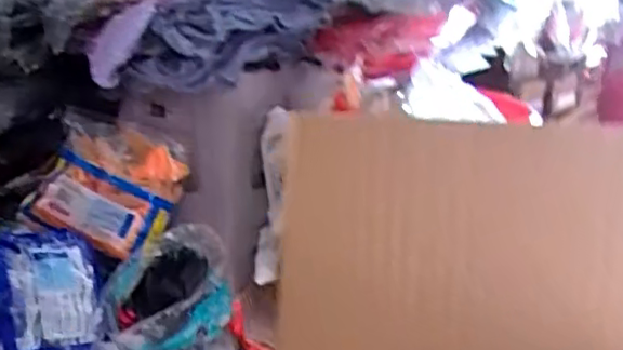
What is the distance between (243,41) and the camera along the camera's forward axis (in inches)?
50.38

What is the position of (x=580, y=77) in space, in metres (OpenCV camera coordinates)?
(0.960, -0.350, 2.562)

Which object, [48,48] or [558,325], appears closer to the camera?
[558,325]

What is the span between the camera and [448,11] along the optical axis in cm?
140.9

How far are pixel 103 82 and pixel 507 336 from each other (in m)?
0.887

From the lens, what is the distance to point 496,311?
25.18 inches

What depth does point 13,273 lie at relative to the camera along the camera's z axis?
1081 mm

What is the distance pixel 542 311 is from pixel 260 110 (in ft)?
2.557

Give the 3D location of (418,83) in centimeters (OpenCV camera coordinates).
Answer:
(17.0, -14.7, 113.5)

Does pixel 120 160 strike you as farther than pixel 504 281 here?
Yes

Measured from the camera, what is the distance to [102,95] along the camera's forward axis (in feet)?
4.180

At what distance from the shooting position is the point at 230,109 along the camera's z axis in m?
1.273

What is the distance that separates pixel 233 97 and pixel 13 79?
519 mm

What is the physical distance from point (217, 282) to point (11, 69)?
2.136 feet

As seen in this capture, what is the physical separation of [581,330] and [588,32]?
1.718 meters

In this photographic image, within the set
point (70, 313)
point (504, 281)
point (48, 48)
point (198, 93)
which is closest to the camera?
point (504, 281)

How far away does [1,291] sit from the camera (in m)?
1.071

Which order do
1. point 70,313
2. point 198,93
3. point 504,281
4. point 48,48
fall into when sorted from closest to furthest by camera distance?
point 504,281
point 70,313
point 198,93
point 48,48

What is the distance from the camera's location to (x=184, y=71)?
3.957 feet

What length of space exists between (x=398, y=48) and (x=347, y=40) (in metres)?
0.111

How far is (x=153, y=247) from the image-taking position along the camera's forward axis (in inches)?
46.57

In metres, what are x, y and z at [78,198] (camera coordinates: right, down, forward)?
(-0.402, 0.040, 1.184)

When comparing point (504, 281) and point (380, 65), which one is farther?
point (380, 65)
